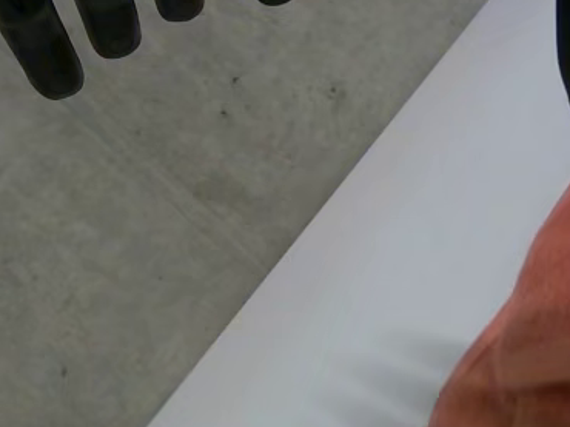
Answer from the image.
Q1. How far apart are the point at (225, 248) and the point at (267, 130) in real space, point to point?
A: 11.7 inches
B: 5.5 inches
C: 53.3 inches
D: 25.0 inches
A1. B

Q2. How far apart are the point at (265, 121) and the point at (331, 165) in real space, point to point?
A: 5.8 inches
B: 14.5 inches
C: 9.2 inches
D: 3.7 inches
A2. D

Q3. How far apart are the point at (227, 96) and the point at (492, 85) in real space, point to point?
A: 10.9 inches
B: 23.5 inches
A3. A

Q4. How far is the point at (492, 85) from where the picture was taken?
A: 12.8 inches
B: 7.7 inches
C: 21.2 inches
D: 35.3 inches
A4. C

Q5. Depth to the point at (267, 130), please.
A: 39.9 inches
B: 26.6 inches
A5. B

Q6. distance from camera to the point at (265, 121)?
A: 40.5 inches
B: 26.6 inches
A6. B

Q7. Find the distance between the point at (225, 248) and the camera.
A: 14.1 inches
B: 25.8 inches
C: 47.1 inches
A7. B

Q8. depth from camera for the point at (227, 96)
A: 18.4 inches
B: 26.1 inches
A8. B

